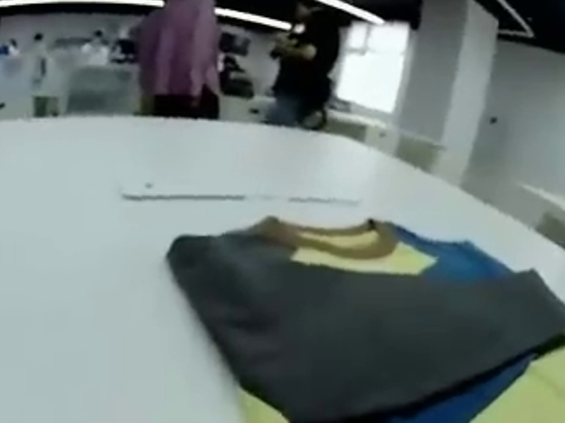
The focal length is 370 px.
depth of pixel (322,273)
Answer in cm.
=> It's 25.2 cm away.
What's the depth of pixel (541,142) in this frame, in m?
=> It's 3.905 m away.
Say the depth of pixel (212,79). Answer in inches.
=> Roughly 76.5 in from the viewpoint.
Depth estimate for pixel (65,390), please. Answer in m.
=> Estimated at 0.119 m.
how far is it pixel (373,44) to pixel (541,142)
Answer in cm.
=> About 284.6 cm, straight-line.
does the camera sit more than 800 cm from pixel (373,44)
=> No
